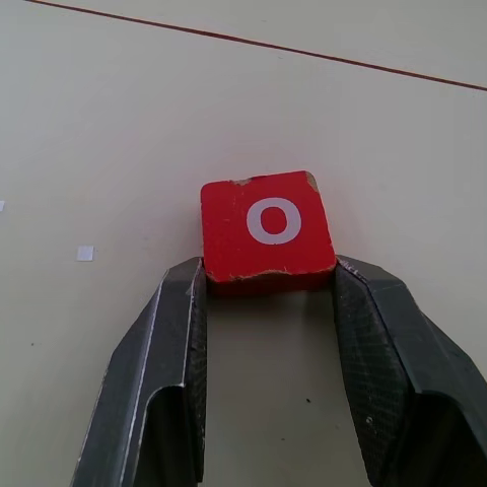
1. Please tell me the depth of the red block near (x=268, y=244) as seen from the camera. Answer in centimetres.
9.7 centimetres
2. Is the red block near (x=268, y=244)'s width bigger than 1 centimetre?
yes
